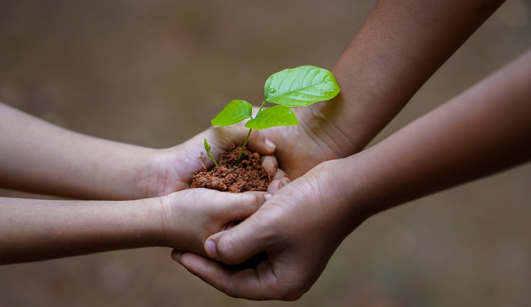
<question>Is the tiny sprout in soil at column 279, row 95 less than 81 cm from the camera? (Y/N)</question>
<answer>Y</answer>
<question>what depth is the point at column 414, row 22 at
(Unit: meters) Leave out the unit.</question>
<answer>0.430</answer>
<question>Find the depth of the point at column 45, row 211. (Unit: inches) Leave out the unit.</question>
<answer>15.9</answer>
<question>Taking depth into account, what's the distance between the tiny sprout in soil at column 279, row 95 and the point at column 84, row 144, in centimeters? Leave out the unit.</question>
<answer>20.9</answer>
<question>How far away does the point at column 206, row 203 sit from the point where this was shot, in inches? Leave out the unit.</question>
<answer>16.0</answer>
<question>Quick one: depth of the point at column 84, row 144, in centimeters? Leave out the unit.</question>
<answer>50.1</answer>
